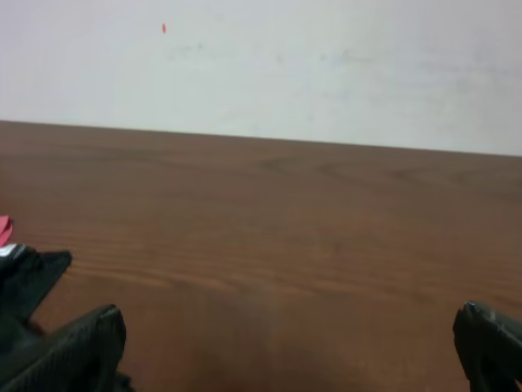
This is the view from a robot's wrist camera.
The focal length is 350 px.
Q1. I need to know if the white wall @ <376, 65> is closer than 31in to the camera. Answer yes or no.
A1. yes

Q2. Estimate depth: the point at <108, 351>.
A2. about 3.6in

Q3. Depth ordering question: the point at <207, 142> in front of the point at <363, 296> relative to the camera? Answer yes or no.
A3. no

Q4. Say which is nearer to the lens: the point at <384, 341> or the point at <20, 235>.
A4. the point at <384, 341>

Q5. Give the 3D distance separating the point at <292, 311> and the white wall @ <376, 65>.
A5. about 16.5in

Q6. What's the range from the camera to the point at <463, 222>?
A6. about 16.6in

